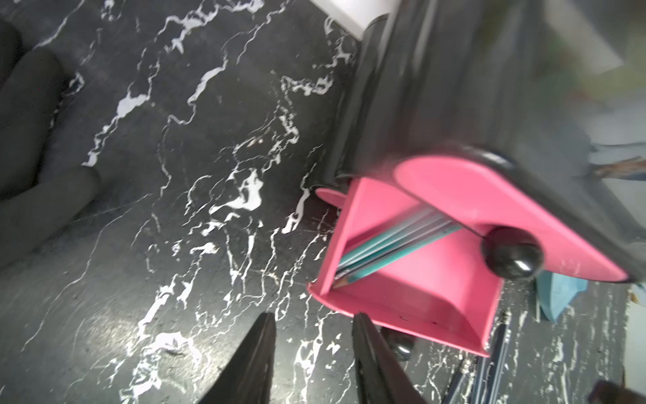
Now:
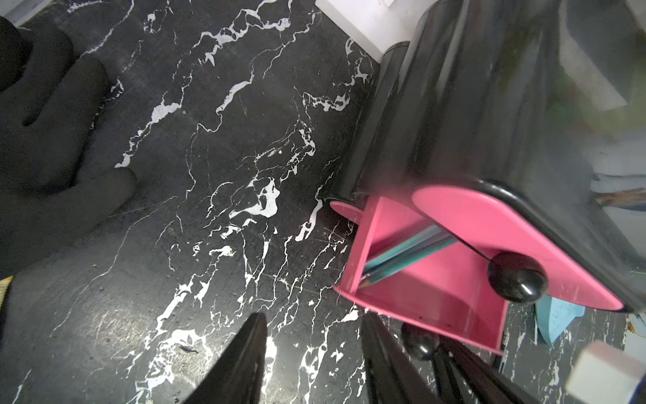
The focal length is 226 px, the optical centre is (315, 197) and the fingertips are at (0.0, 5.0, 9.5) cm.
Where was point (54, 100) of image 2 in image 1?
[4, 96]
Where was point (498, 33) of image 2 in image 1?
out of view
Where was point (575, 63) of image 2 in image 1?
[563, 22]
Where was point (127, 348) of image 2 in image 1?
[107, 356]
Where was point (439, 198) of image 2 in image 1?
[422, 171]
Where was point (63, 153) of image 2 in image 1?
[19, 154]
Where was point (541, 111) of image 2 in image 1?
[527, 74]
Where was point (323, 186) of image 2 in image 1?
[308, 175]
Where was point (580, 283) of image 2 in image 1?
[580, 255]
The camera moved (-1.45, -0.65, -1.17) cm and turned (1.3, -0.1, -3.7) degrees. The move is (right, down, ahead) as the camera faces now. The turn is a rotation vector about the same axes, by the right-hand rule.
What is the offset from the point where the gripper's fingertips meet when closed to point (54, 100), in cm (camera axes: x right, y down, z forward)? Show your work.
In image 1: (4, 96)
Lens distortion: small
Without the rotation = (4, 96) rotated by (-1.3, 0.1, 3.7) degrees = (15, 83)
Parallax in x = 15 − 54 = -39 px
Pixels from centre = 15 − 315 = -300 px
Depth = (focal length × move right − pixels from centre × move ahead) / parallax = (226 × (-1.45) − (-300) × (-1.17)) / (-39) = (-327.7 − 351) / (-39) = -678.7 / (-39) = 17.4 cm
Right of the camera ≈ -20.2 cm
Down from the camera ≈ -7.1 cm
From the fingertips = (right, down, depth) − fingertips = (-20.2, -7.1, 17.4) − (0.0, 5.0, 9.5) = (-20.2, -12.1, 7.9) cm
Between the fingers? no
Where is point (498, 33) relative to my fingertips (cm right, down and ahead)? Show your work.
In image 1: out of view, so can't triangulate
Estimated depth ≈ 13.0 cm
Right of the camera ≈ 10.5 cm
Down from the camera ≈ -8.8 cm
From the fingertips = (right, down, depth) − fingertips = (10.5, -8.8, 13.0) − (0.0, 5.0, 9.5) = (10.5, -13.8, 3.5) cm
Between the fingers? no
